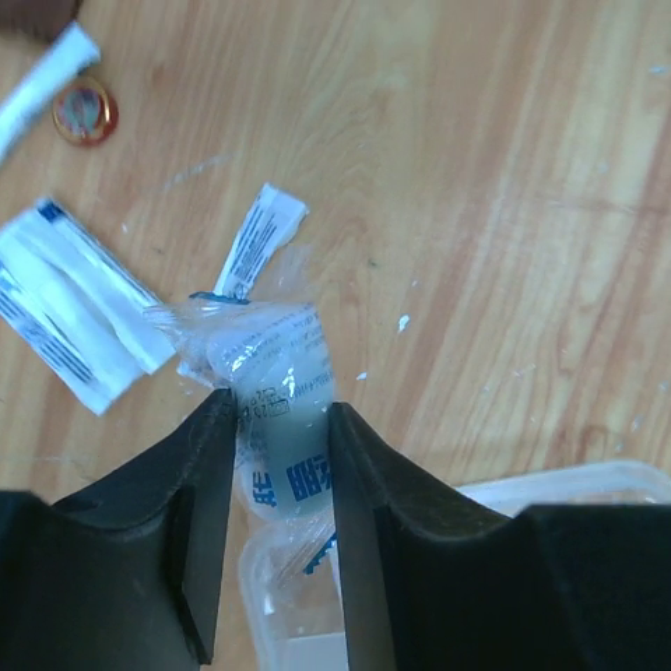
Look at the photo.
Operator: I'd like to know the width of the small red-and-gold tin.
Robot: About 1.0 inches
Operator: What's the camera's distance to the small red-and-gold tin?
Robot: About 8.6 inches
